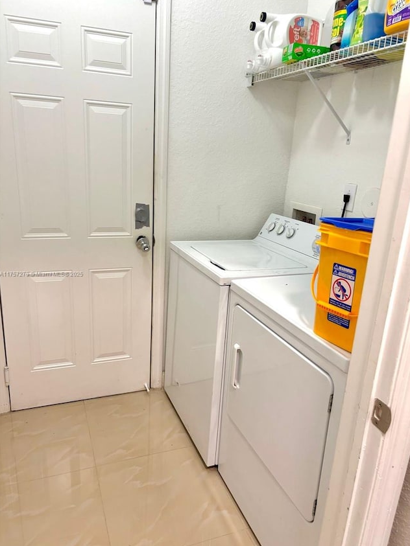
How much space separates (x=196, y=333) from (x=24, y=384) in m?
1.01

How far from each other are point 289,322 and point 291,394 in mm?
231

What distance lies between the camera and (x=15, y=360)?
2115mm

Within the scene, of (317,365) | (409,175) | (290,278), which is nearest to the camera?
(409,175)

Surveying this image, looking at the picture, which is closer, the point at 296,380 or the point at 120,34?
the point at 296,380

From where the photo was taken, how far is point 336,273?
1.04m

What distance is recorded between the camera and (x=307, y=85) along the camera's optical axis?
2.20m

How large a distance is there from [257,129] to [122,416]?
175 cm

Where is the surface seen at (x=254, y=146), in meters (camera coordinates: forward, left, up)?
(2.29, -0.28, 0.72)

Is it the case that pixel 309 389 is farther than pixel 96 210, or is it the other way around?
pixel 96 210

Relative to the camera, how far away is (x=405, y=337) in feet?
2.20

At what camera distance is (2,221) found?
1924 mm

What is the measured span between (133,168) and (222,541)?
5.57ft

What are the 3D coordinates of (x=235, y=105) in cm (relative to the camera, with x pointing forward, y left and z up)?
(219, -17, 91)

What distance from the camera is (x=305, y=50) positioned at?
67.6 inches

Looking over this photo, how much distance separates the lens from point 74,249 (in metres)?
2.08

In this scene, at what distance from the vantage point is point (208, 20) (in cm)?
203

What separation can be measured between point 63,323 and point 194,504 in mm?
1101

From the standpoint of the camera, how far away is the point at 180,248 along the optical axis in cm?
209

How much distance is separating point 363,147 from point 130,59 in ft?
3.83

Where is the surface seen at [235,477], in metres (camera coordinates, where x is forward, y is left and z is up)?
(1.68, -0.13, -0.85)

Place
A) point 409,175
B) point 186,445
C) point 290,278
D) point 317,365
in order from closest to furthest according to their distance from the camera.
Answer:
1. point 409,175
2. point 317,365
3. point 290,278
4. point 186,445

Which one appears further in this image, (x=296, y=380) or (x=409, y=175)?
(x=296, y=380)
